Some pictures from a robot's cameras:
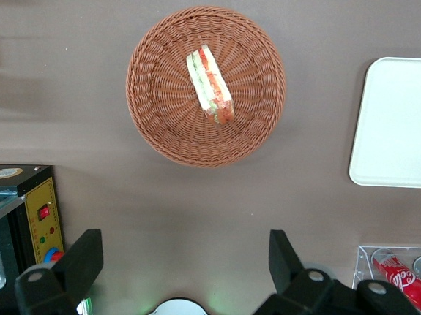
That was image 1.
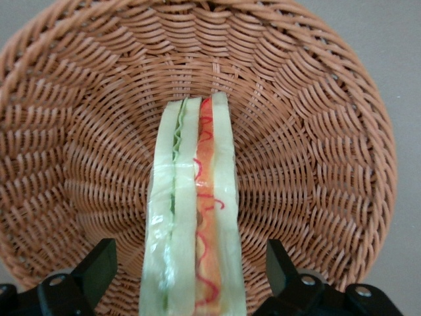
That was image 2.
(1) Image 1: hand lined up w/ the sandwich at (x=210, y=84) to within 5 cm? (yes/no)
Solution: No
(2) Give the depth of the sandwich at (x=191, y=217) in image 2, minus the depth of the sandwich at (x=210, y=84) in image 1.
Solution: -33.6 cm
